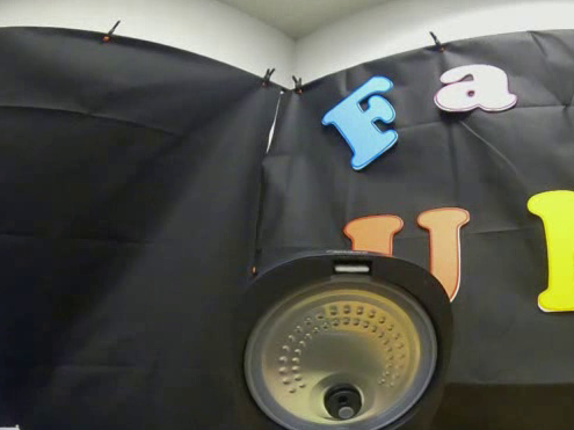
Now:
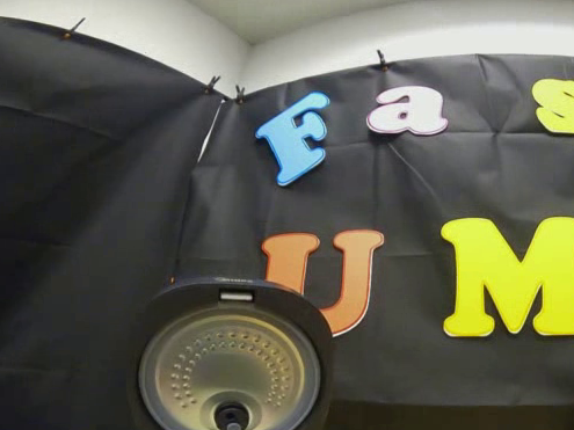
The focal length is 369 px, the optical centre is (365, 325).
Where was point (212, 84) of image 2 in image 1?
[268, 76]
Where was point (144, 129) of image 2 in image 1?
[206, 124]
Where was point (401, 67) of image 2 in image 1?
[458, 47]
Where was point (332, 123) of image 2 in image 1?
[399, 105]
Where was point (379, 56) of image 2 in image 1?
[433, 38]
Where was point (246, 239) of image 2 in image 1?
[327, 224]
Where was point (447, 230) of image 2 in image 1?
[533, 203]
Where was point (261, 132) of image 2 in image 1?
[328, 119]
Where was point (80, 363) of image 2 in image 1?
[163, 358]
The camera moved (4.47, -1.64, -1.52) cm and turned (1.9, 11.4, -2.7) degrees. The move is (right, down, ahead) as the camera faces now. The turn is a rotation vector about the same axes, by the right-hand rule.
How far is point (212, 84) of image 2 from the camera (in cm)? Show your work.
Match in image 1: (268, 76)
Lens distortion: too large to triangulate
Depth ≈ 88.4 cm
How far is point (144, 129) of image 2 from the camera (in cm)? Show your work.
Match in image 1: (206, 124)
Lens distortion: too large to triangulate
Depth ≈ 75.0 cm
